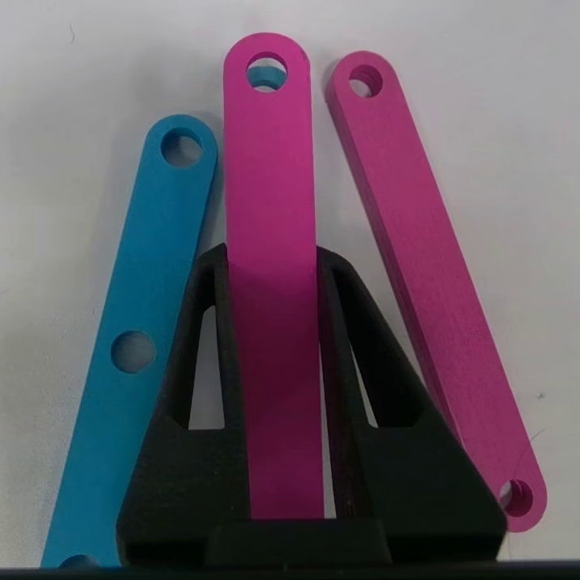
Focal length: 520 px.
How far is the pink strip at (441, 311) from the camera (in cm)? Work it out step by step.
Physical size ≈ 13.0 cm
Edge pixels: (348, 54), (521, 530)
Size in pixels = √((521 - 348)² + (530 - 54)²) = 506 px
Distance = focal length · physical size / size in pixels = 520 · 13.0 / 506 = 13.4 cm
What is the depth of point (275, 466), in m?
0.110
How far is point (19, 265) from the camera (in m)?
0.128
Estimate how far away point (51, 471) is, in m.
0.123
